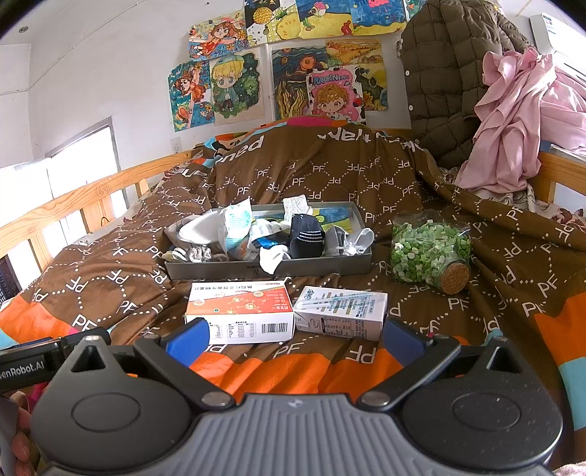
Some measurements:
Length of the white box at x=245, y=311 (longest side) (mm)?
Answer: Around 125mm
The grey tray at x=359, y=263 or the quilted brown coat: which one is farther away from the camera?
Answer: The quilted brown coat
